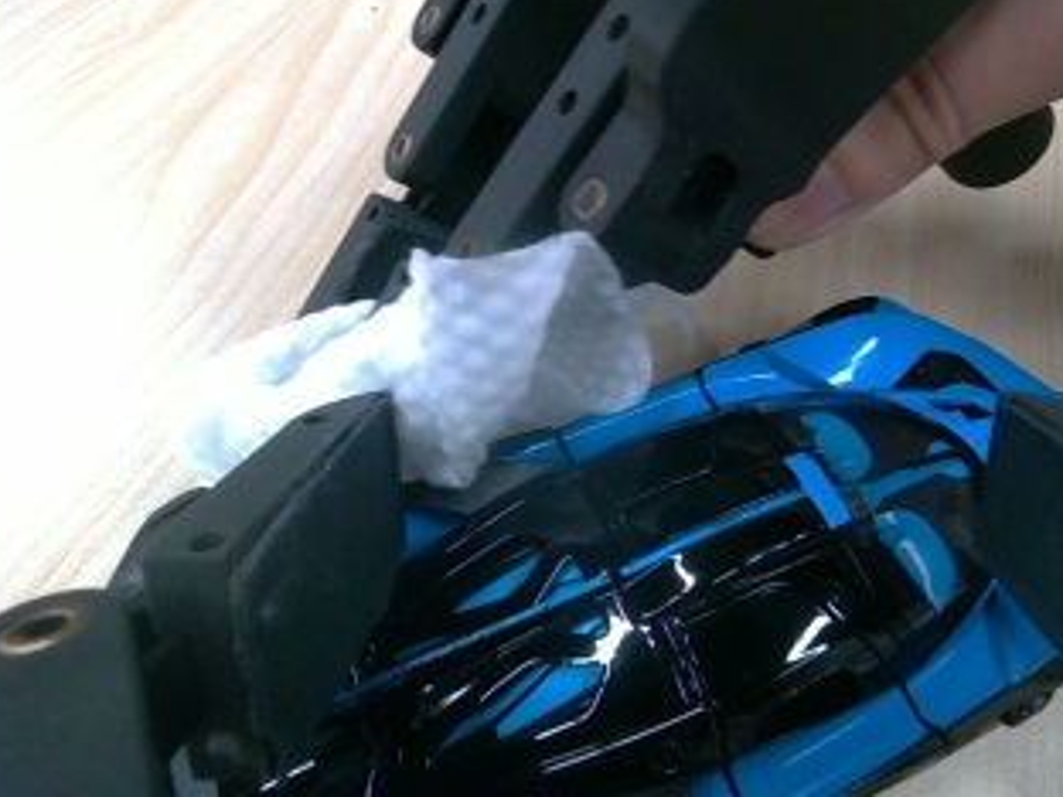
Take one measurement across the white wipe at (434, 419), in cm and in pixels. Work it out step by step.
Physical size ≈ 2.5 cm
Edge pixels: (380, 307), (464, 482)
Size in the image = √((464 - 380)² + (482 - 307)²) = 194 px
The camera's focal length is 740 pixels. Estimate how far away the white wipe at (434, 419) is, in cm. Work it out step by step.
Depth = focal length × physical size / size in the image = 740 × 2.5 / 194 = 9.5 cm
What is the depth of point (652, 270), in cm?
8.9
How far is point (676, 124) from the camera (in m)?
0.08
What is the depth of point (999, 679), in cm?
9.3
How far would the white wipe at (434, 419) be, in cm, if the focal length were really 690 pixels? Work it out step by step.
Depth = focal length × physical size / size in the image = 690 × 2.5 / 194 = 8.9 cm
